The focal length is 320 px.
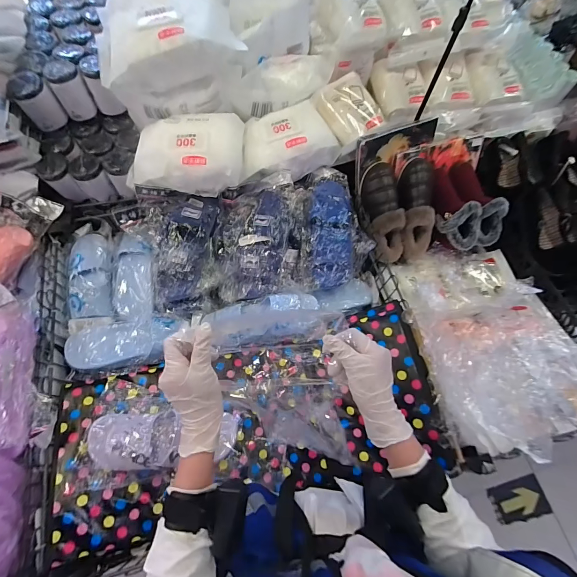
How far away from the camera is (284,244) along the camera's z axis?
2.749 ft

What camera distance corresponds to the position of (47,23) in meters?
0.90

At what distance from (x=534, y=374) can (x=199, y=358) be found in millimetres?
867

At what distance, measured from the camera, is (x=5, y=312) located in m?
0.67

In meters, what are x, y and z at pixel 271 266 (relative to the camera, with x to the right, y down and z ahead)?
(-0.041, -0.054, 0.785)

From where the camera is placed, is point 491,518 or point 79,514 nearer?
point 79,514

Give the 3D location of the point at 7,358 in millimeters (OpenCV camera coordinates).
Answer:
(-566, 142, 652)

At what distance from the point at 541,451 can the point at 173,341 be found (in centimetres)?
76.4

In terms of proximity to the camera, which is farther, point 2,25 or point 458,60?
point 458,60

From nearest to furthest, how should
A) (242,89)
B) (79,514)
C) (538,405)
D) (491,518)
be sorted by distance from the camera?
(79,514)
(538,405)
(242,89)
(491,518)

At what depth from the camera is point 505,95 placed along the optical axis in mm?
1038

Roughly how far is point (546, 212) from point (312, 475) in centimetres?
98.2

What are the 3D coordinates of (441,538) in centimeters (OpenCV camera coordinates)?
(17.2, 28.1, 36.4)

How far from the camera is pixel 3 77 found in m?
0.79

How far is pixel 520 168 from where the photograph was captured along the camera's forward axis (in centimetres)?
103.2

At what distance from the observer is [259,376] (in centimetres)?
78.7

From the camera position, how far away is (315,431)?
732 millimetres

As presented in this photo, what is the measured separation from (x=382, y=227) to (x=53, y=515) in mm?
974

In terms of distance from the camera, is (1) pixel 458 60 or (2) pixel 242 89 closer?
(2) pixel 242 89

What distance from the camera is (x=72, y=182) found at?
2.829ft

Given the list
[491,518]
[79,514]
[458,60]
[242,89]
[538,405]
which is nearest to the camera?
[79,514]

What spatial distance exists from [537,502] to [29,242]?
7.323 ft

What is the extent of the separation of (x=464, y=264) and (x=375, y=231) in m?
0.34
